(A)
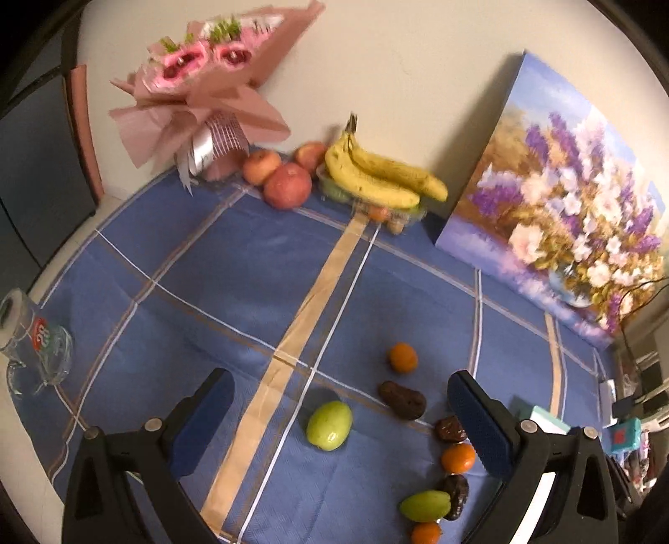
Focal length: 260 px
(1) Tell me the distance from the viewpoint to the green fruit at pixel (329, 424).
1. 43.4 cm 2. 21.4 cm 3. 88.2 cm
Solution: 2
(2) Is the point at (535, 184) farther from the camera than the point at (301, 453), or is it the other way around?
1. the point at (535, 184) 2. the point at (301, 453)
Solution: 1
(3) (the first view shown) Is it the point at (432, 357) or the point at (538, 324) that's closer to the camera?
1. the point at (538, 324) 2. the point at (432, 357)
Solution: 2
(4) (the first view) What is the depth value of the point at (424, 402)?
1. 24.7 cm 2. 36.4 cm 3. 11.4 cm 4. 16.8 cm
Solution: 1
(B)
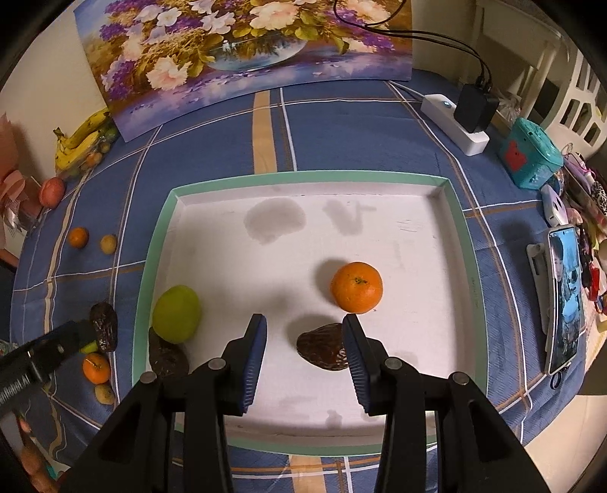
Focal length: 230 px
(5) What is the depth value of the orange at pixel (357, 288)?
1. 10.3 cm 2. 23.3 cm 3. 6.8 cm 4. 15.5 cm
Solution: 4
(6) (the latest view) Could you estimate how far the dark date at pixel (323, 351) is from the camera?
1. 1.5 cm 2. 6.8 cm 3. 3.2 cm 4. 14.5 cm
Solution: 4
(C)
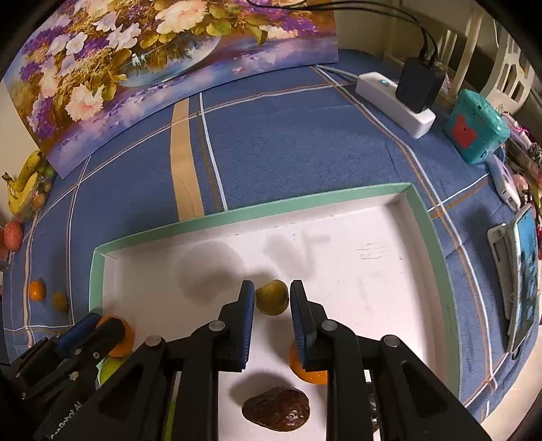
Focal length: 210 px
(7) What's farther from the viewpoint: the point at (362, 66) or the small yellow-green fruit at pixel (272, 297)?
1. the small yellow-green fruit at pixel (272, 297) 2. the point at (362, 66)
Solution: 2
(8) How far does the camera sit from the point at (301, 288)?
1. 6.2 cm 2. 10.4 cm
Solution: 2
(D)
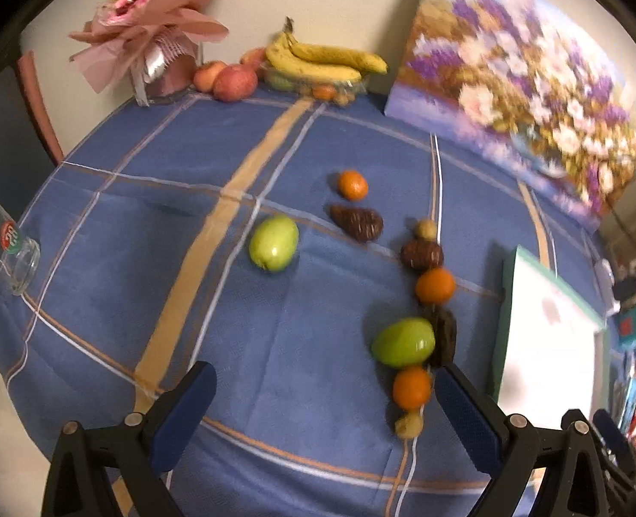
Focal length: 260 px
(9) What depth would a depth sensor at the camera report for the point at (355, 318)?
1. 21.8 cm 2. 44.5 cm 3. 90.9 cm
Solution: 1
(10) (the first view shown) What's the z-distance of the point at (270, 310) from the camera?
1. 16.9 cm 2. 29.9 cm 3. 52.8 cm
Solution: 2
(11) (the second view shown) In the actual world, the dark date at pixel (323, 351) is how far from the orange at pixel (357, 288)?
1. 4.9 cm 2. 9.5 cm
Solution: 1
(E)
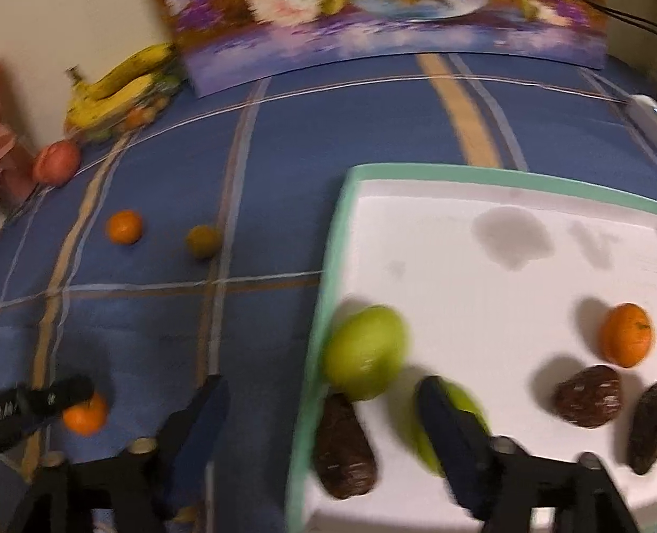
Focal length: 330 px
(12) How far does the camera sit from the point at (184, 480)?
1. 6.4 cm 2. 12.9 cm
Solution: 1
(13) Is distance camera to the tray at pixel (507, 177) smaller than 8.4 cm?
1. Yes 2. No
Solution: 2
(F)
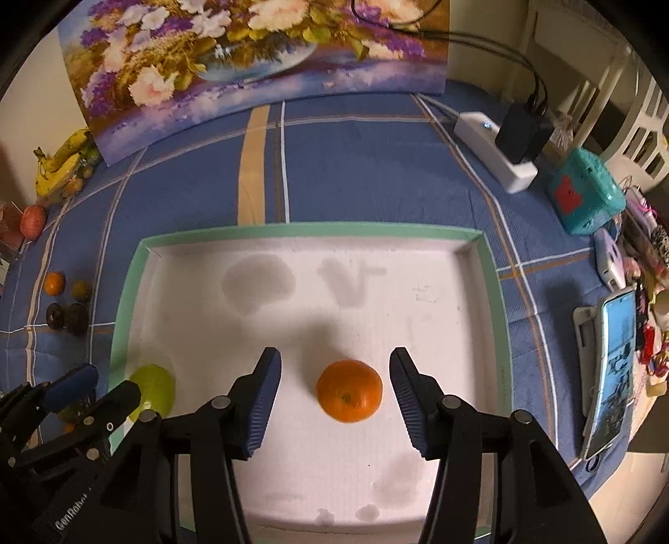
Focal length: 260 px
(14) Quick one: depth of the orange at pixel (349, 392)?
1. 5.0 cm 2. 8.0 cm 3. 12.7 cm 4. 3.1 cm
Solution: 3
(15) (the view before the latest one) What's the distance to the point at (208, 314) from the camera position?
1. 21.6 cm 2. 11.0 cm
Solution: 1
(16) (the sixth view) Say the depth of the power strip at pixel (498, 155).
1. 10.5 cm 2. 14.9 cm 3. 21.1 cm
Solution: 3
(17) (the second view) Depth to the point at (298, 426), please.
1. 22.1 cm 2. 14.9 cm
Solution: 2
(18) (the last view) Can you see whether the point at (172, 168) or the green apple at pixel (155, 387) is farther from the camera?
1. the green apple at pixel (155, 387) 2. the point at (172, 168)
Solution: 2
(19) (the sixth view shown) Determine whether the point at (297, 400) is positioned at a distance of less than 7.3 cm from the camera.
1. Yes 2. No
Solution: 2
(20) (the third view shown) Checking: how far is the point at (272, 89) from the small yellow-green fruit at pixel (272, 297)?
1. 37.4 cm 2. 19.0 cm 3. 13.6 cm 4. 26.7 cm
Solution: 4
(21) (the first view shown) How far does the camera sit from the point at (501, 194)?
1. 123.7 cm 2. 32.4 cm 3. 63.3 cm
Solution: 2
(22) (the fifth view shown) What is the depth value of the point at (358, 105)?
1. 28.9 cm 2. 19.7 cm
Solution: 1
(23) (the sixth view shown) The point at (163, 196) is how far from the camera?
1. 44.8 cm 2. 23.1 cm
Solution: 2
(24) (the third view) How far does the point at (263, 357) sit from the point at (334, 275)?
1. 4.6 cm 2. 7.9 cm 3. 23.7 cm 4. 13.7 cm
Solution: 2
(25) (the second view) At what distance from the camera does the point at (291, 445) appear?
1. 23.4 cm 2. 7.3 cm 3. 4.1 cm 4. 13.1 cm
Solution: 4
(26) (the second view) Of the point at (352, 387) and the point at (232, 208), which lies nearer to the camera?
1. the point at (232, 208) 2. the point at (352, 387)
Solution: 2
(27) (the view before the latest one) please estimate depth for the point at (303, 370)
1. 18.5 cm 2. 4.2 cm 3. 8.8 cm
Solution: 1
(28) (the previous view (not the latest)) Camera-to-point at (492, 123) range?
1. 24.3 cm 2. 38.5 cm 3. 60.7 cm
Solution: 1
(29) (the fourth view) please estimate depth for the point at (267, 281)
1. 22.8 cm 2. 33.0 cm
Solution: 1
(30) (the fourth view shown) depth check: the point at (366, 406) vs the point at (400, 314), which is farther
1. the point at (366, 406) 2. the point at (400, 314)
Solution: 2
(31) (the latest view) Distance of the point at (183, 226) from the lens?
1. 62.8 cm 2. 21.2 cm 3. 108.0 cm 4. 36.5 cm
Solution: 2
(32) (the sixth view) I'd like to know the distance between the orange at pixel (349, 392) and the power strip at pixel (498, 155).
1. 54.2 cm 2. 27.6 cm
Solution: 2
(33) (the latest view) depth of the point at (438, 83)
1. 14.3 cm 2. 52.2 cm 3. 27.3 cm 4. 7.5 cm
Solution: 3
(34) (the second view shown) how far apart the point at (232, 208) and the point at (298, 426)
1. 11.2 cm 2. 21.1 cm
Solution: 2
